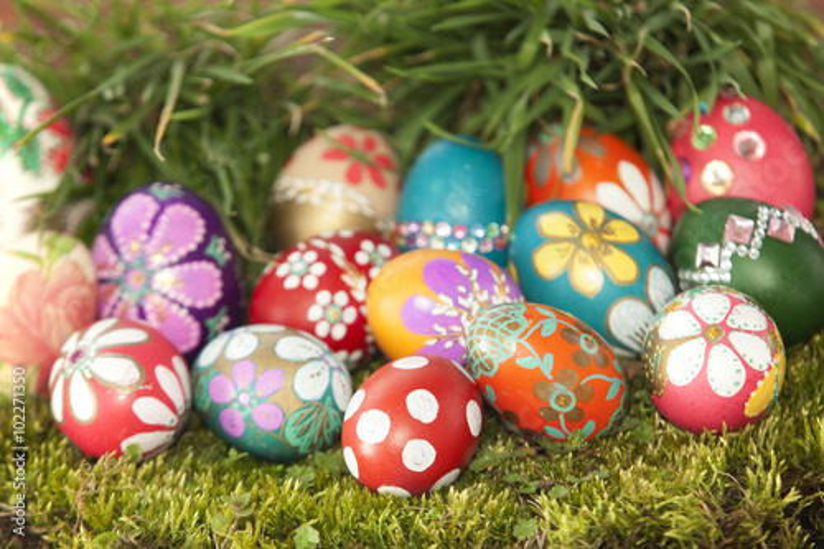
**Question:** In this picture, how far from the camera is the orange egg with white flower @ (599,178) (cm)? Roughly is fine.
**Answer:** 35 cm

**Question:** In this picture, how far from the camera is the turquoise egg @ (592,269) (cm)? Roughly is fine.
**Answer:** 32 cm

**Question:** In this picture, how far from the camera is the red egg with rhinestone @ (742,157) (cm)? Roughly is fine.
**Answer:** 34 cm

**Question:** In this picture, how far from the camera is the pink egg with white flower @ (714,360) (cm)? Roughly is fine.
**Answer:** 28 cm

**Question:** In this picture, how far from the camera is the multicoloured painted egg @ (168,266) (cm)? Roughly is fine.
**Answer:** 34 cm

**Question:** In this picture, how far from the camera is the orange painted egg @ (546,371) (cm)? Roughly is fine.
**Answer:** 28 cm

